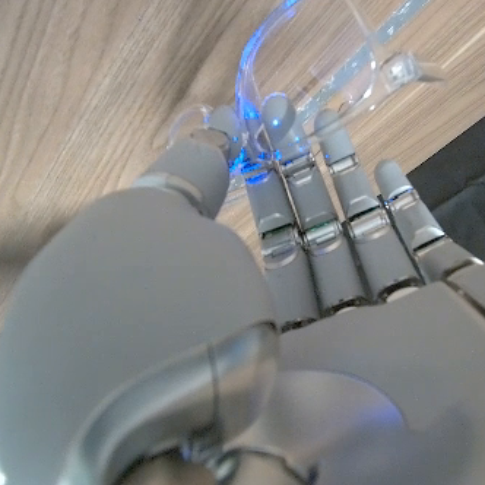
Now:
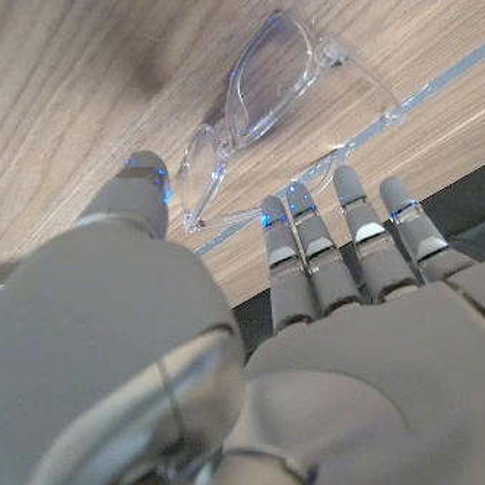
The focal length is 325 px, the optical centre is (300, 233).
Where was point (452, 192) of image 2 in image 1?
[466, 137]
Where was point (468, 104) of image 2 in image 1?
[469, 16]
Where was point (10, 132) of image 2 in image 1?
[32, 22]
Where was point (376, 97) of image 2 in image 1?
[371, 0]
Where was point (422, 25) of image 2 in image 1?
out of view
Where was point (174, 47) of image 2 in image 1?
out of view
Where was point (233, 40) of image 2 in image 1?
out of view
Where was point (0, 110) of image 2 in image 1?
out of view
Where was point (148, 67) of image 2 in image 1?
out of view
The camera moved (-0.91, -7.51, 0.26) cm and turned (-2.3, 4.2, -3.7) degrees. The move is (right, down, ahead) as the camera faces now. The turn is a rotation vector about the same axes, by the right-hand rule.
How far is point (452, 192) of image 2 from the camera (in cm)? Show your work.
Match in image 1: (466, 137)
Lens distortion: small, but non-square pixels can throw off triangulation
Estimated depth: about 47.6 cm
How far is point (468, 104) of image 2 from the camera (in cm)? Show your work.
Match in image 1: (469, 16)
Lens distortion: small, but non-square pixels can throw off triangulation
Estimated depth: about 29.6 cm
